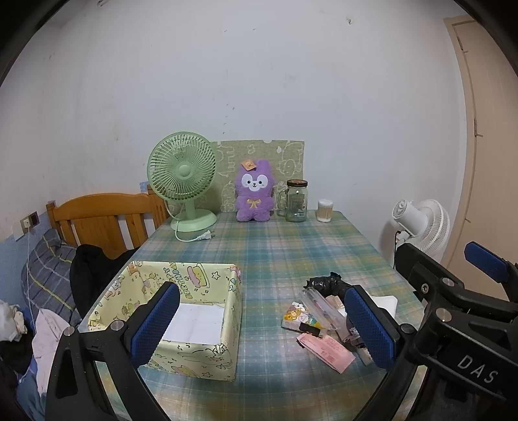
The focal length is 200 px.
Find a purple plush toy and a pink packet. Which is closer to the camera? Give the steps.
Purple plush toy: at (254, 185), depth: about 66.8 cm
Pink packet: at (326, 348), depth: about 24.2 cm
Compare the depths: 24.2 < 66.8
Answer: pink packet
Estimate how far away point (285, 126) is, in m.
0.66
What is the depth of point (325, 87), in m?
0.59
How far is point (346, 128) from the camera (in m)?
0.66
